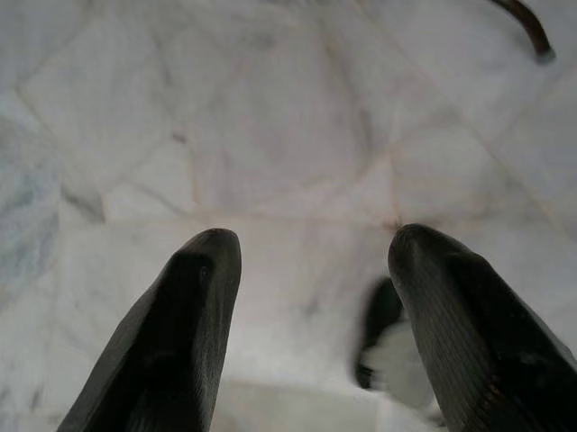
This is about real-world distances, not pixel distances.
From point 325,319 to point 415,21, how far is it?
64.4cm

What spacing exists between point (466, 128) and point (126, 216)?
709mm

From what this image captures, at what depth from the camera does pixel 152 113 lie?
79.9cm

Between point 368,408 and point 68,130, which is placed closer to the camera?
point 368,408

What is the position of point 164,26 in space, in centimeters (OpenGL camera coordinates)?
(-29.2, 43.6, -82.5)

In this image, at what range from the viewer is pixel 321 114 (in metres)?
0.728

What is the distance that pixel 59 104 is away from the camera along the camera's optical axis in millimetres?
836

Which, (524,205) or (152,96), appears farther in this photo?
(152,96)

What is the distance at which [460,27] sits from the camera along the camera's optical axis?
767mm

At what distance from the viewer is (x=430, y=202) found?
68.6cm

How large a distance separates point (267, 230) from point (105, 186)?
374 mm

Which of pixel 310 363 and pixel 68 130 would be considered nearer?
pixel 310 363

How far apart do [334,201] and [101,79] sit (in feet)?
1.985

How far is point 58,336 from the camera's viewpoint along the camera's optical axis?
0.772 metres

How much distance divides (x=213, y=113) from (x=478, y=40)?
22.77 inches

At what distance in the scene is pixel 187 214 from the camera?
29.13 inches

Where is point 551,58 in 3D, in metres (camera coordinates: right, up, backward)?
(0.528, 0.325, -0.738)

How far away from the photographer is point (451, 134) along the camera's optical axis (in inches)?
27.52

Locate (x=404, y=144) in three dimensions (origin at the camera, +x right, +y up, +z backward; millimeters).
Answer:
(216, 140, -702)

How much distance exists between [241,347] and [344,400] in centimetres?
21.9

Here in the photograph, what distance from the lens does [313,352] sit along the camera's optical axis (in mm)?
693
